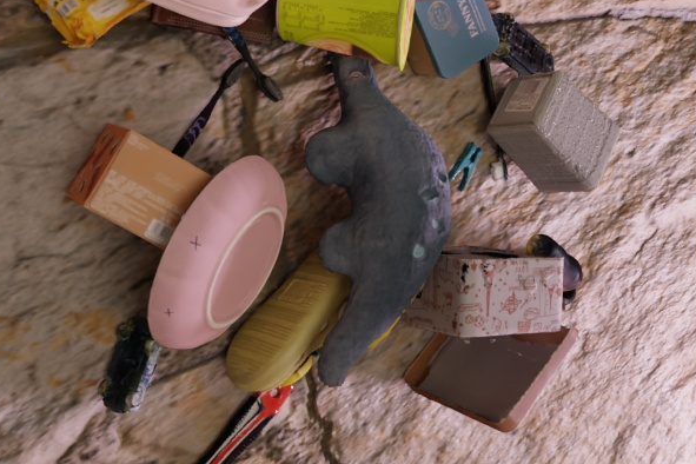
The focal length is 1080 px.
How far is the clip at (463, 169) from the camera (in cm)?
119.3
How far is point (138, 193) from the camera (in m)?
0.914
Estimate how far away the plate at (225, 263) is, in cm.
97.6
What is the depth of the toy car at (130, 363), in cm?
100.0
